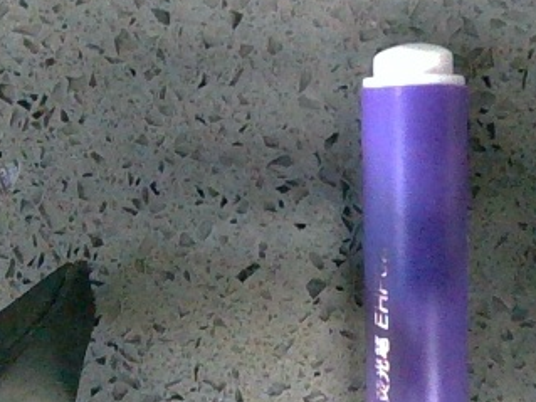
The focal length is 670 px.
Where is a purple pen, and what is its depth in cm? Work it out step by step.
Location: (414, 105)
Edges: (365, 293), (466, 293)
Apparent size = 466 - 365 = 101 px
Physical size ≈ 1.4 cm
Distance = focal length × physical size / apparent size = 670 × 1.4 / 101 = 9.3 cm
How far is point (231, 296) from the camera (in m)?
0.11
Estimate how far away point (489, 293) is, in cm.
10.8
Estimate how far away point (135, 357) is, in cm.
10.6
